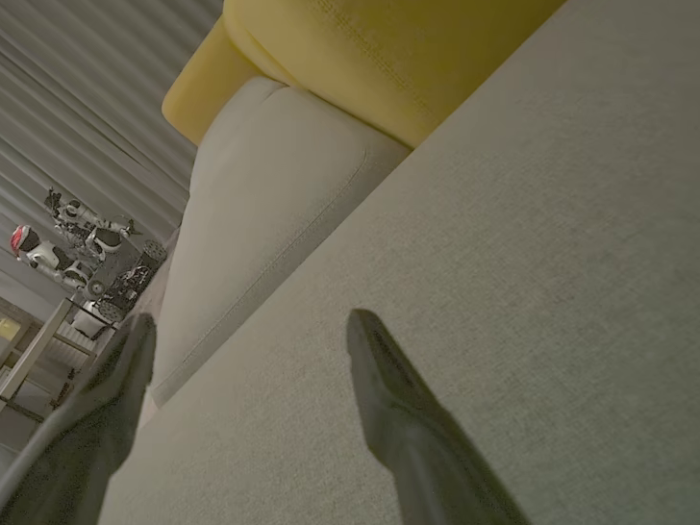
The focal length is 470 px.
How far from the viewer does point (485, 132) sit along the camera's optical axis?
0.37 metres

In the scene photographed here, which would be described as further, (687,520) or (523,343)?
(523,343)

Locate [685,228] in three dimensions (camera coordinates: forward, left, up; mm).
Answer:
(216, -130, 13)

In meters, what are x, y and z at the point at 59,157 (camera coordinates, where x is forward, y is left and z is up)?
(3.428, 2.293, 0.858)

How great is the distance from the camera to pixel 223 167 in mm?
1288

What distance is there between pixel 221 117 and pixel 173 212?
1.56 metres

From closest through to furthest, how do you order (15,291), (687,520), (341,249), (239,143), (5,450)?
(687,520) < (341,249) < (239,143) < (5,450) < (15,291)

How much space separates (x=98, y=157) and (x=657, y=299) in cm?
401.9

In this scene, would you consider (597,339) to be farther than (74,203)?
No

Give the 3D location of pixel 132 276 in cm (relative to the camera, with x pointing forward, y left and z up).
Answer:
(328.2, 160.3, -9.7)

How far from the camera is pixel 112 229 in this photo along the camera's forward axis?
3.32m

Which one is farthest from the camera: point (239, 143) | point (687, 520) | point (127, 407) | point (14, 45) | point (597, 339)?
point (14, 45)

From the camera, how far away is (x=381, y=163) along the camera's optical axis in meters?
0.67

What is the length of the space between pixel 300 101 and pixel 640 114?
3.287 ft

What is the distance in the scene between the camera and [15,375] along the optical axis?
189.5 cm

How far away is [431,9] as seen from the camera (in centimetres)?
53.0

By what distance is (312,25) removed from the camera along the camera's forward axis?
557 mm

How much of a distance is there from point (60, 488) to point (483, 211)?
286 millimetres

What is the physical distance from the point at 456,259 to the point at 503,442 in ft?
0.39

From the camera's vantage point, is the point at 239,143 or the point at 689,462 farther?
the point at 239,143

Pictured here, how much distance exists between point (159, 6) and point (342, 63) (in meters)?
3.37

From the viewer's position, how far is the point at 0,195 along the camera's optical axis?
11.218 feet

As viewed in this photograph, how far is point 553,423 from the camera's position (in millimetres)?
200
